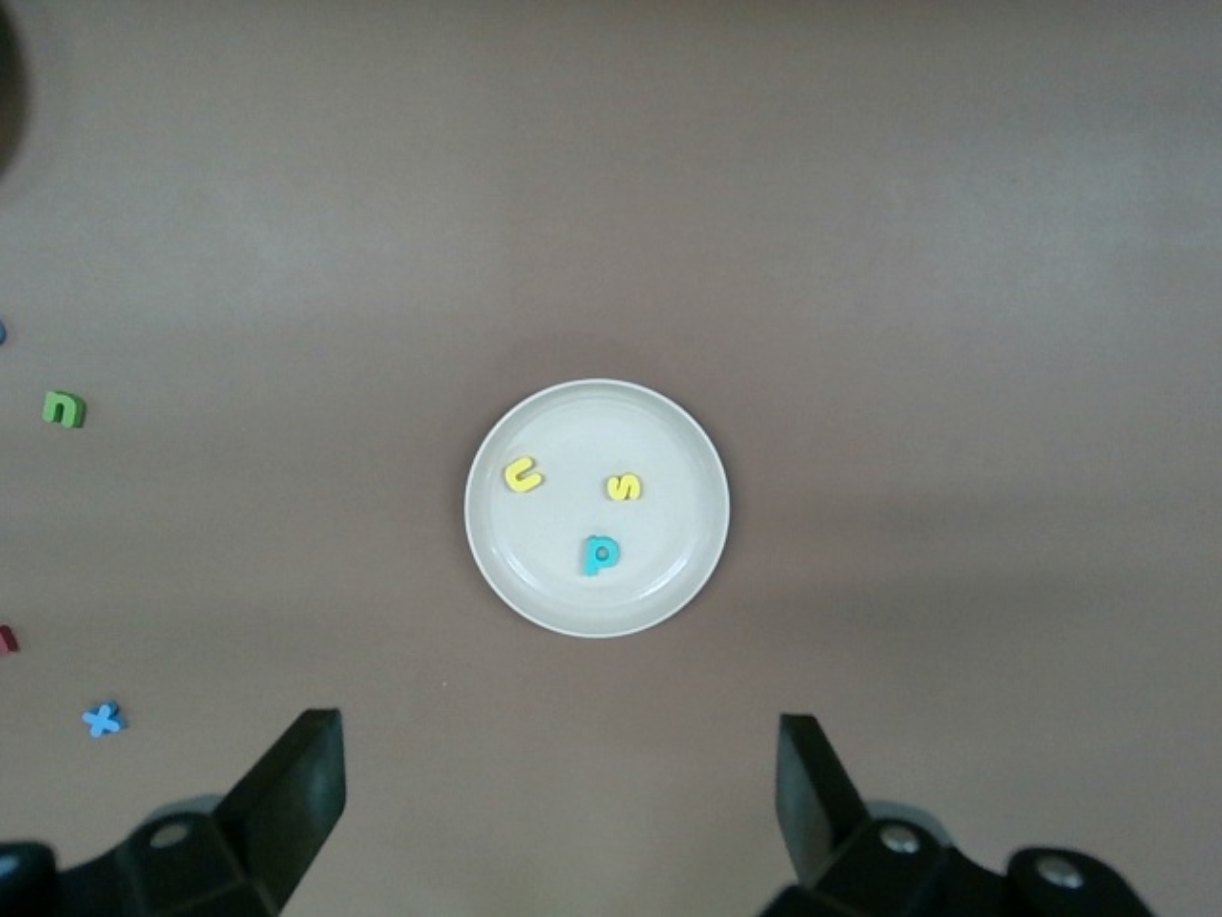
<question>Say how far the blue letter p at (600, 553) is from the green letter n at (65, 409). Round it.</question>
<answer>42cm</answer>
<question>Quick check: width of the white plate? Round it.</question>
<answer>20cm</answer>
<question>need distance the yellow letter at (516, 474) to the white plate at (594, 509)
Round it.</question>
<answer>7cm</answer>
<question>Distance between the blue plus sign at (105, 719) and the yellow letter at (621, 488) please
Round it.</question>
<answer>46cm</answer>
